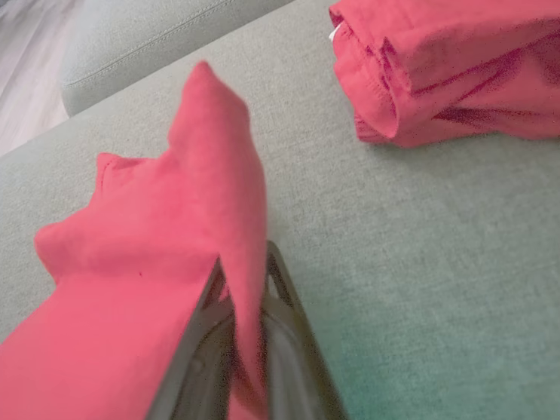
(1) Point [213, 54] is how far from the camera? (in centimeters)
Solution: 35.0 cm
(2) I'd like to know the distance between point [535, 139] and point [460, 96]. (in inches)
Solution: 1.6 in
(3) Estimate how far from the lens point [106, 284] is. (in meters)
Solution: 0.150 m
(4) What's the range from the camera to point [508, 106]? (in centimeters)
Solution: 17.0 cm
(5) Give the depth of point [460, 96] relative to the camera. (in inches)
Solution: 6.9 in
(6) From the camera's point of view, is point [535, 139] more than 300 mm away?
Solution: Nope
